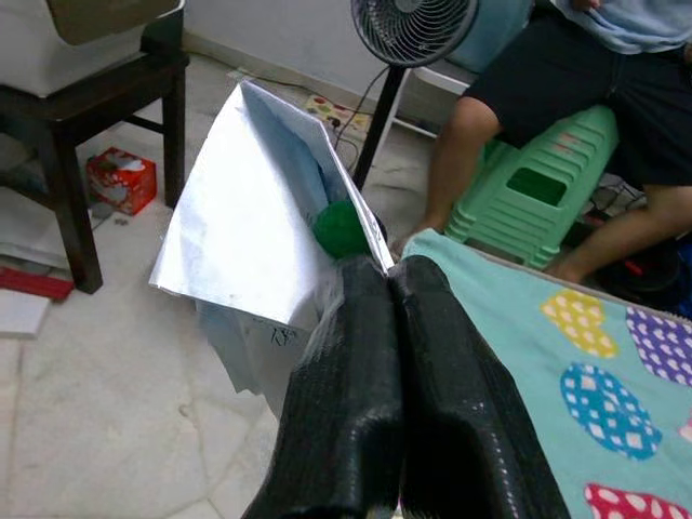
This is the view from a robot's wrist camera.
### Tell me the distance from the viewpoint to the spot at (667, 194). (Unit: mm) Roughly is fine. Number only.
1064

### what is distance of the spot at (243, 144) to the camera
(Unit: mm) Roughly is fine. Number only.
117

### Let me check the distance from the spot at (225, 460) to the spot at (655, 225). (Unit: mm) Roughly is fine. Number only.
1154

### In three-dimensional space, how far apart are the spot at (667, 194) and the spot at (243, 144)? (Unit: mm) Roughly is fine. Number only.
1257

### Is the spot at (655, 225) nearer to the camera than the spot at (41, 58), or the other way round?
spot at (41, 58)

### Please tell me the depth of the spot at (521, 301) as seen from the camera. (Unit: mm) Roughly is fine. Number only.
691

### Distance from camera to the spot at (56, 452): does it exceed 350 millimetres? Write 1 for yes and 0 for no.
1

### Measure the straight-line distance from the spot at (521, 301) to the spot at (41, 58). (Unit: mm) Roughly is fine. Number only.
842

